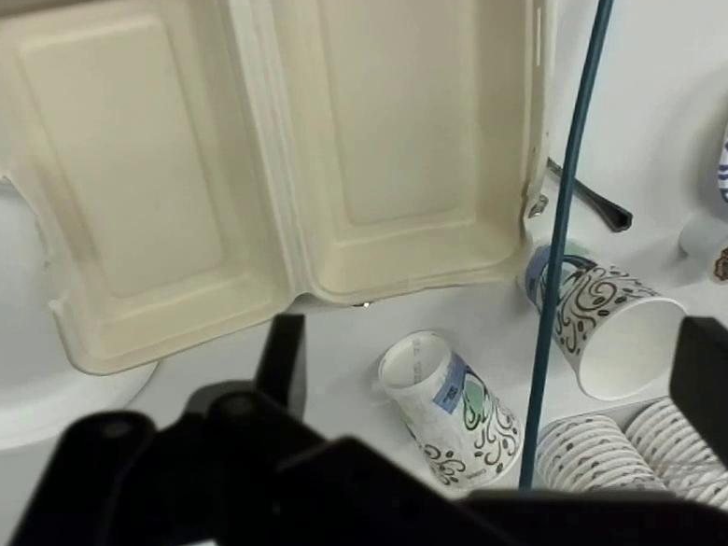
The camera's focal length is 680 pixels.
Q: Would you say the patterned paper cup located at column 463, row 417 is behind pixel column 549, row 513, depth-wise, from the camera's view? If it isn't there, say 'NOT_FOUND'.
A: yes
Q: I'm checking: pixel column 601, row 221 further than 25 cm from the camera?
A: yes
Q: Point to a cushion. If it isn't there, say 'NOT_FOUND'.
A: NOT_FOUND
